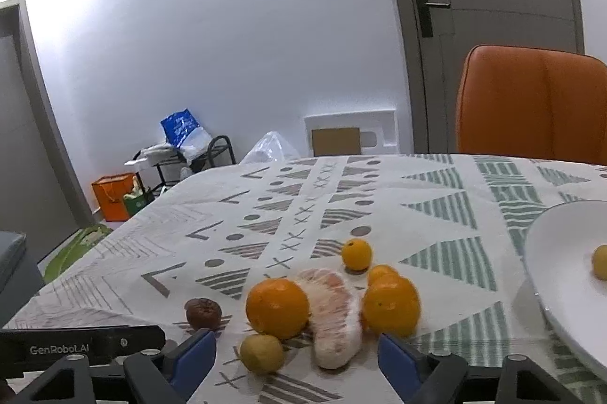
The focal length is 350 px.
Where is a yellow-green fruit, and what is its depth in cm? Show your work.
Pixel: (263, 355)
Edge pixels: (239, 354), (285, 354)
Span in pixels = 285 - 239 = 46 px
True span ≈ 2.8 cm
Distance from the camera = focal length * true span / span in pixels = 350 * 2.8 / 46 = 21.3 cm
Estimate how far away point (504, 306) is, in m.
0.207
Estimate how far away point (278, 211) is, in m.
0.387
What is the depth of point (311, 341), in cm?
22.5
